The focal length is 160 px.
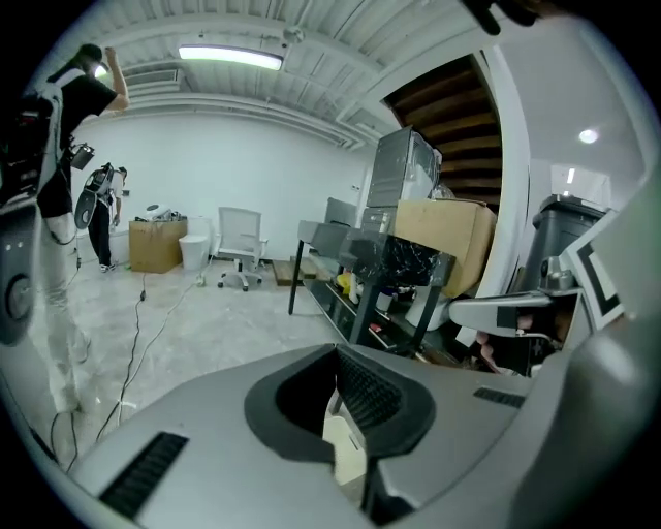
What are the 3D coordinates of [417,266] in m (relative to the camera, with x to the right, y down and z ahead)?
(0.294, -0.002, 0.510)

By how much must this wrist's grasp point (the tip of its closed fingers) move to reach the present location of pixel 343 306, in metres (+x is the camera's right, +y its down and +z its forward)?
(0.060, 0.215, 0.930)

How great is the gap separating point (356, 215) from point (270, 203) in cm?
172.7

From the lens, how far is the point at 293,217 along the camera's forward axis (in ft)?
9.178

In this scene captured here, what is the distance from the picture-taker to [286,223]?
277.5 centimetres

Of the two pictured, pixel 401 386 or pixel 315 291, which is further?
pixel 315 291

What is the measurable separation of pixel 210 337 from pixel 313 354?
1.255 meters

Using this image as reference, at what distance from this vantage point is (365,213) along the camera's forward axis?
1731 mm

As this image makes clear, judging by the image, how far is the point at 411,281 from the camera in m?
0.520

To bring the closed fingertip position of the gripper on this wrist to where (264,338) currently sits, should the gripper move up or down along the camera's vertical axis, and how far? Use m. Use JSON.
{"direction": "down", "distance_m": 0.480}

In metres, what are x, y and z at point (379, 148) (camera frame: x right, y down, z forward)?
(0.523, -1.344, 1.496)

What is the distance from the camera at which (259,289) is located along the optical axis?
1.784 metres

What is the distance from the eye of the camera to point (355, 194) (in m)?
3.190

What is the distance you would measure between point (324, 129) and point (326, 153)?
498 millimetres

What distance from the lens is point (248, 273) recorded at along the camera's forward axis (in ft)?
6.160

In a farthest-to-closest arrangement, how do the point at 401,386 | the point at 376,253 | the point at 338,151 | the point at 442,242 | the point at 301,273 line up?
1. the point at 338,151
2. the point at 301,273
3. the point at 442,242
4. the point at 376,253
5. the point at 401,386

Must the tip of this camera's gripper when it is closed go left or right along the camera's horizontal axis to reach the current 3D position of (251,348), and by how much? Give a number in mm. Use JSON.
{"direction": "left", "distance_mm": 561}

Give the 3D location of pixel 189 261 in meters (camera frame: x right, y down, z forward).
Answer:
(-2.032, -0.067, 1.763)

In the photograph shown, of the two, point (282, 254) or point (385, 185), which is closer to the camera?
point (385, 185)

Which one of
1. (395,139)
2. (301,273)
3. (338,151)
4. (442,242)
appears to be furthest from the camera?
(338,151)

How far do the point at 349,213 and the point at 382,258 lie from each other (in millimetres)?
2873

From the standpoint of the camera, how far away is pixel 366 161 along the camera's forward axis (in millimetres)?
3060

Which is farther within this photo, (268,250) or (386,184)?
(268,250)

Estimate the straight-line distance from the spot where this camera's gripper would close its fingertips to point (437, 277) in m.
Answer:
0.664

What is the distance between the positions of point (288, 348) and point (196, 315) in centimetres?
84.9

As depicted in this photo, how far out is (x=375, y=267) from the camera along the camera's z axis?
0.440 metres

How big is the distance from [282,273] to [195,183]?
2125 millimetres
